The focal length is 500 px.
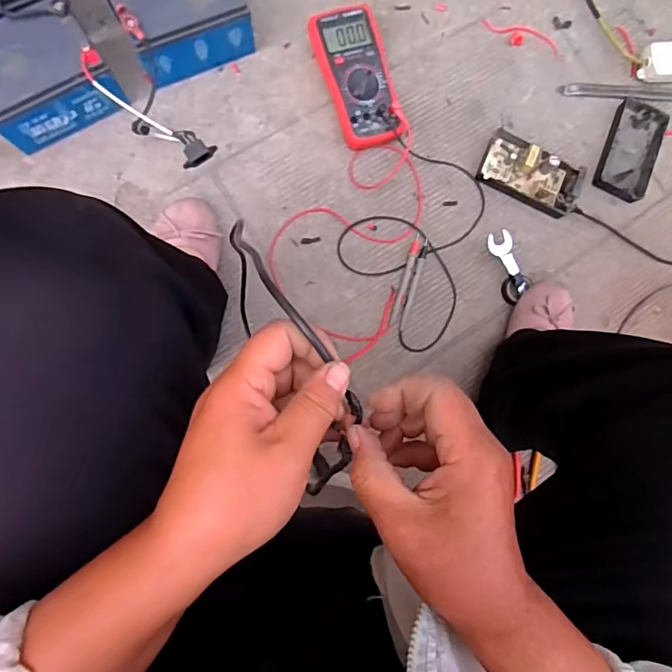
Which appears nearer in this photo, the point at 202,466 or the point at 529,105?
the point at 202,466

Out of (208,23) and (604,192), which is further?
(604,192)

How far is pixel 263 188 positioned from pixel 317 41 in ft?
0.706

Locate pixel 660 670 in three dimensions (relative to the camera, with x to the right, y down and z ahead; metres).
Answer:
(0.183, 0.188, 0.270)

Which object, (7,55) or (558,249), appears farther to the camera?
(558,249)

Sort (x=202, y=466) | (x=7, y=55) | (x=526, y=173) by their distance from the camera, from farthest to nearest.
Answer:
(x=526, y=173) → (x=7, y=55) → (x=202, y=466)

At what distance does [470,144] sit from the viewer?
74.8 centimetres

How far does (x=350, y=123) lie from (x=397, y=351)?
1.073 ft

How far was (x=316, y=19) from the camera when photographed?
0.691 m

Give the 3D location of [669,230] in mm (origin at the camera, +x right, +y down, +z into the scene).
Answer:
(535, -170, 757)

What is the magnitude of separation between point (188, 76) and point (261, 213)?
0.214 meters

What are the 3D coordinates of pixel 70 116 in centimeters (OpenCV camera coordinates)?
(-33.5, -28.1, 67.9)

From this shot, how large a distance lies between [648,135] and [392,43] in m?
0.429

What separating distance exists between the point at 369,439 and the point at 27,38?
0.656 metres

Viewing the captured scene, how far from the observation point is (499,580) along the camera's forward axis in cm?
24.0

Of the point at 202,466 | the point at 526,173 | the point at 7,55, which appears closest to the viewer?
the point at 202,466

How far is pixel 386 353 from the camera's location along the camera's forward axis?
28.26 inches

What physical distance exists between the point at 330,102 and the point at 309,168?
0.339ft

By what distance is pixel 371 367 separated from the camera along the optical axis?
2.338 feet

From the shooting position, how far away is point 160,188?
0.718 metres

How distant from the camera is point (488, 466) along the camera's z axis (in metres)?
0.245

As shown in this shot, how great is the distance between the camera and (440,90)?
2.478ft

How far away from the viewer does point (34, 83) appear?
0.626m
